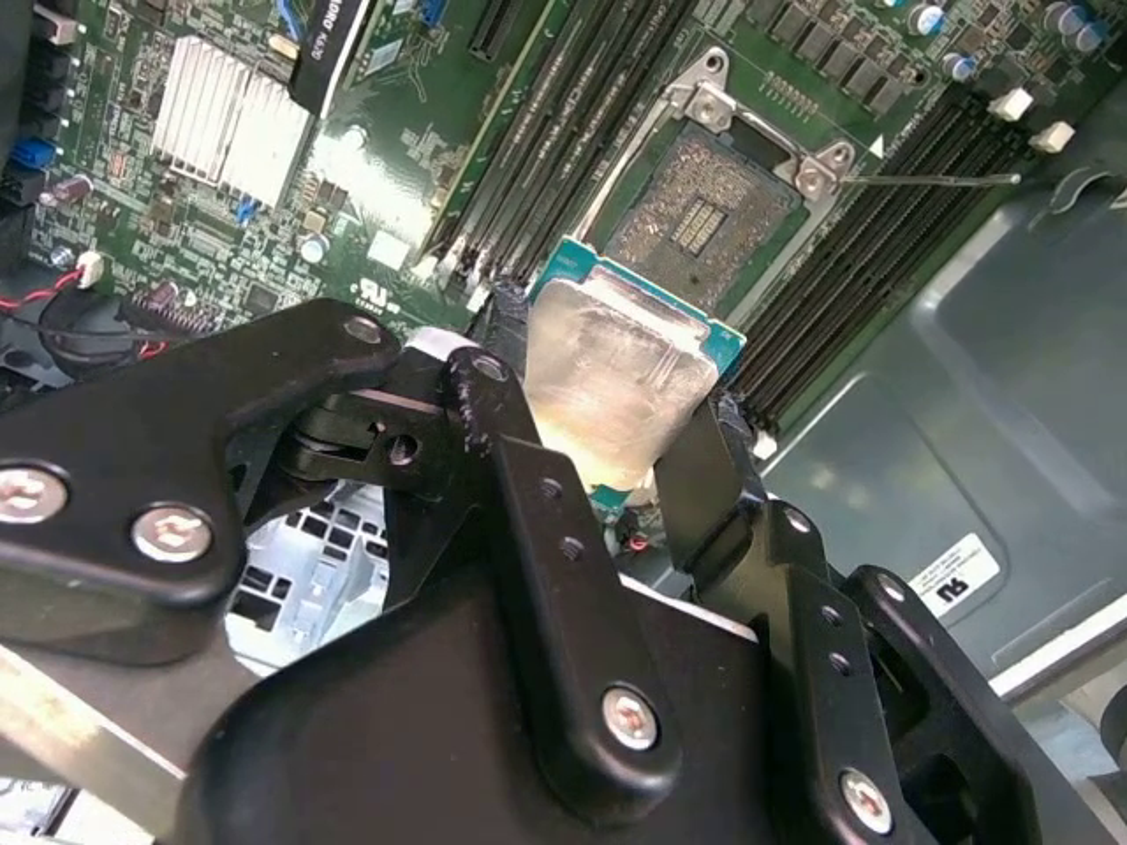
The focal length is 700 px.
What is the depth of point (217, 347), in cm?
8.5
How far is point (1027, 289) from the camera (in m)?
0.234
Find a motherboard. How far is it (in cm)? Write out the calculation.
Position in the image: (256, 157)
Edge pixels: (36, 211), (988, 211)
Span in pixels = 988 - 36 = 952 px
True span ≈ 35.3 cm
Distance from the camera = focal length × true span / span in pixels = 700 × 35.3 / 952 = 26.0 cm
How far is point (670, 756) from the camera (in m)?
0.061
